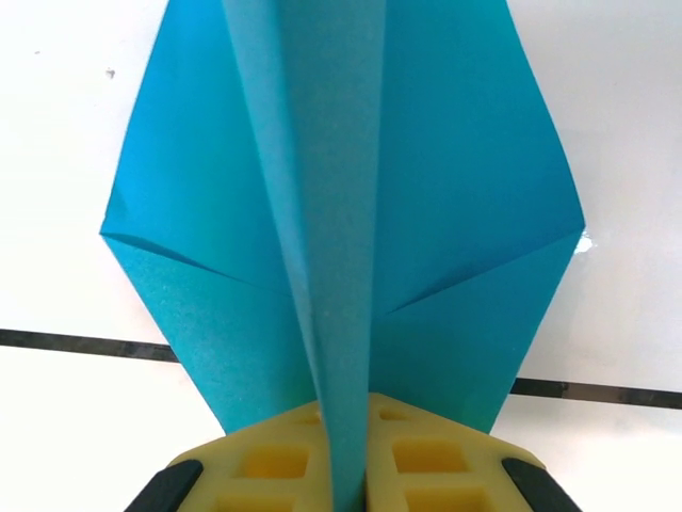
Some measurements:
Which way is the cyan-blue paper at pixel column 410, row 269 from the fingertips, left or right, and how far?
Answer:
Right 12 mm
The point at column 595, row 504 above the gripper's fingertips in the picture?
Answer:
No
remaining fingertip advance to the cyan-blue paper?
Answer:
6 mm
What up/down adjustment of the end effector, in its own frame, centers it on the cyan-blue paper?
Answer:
Up 34 mm
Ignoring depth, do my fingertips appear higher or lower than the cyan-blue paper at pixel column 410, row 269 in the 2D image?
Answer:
Lower
